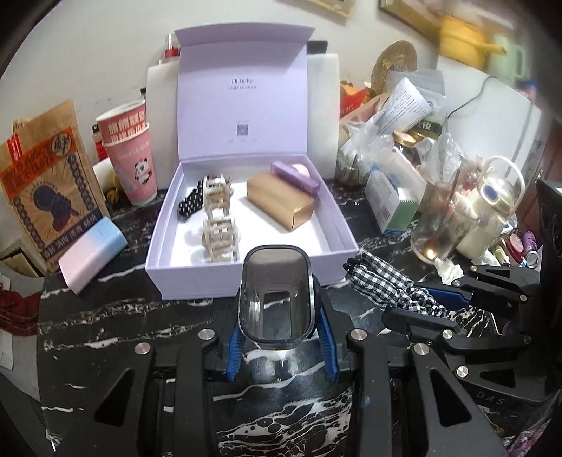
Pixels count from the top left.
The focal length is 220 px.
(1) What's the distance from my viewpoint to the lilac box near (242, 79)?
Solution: approximately 28.8 cm
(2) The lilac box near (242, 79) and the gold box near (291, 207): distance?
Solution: approximately 23.8 cm
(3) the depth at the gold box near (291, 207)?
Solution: approximately 28.7 cm
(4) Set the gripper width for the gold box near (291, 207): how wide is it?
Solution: approximately 5.6 cm
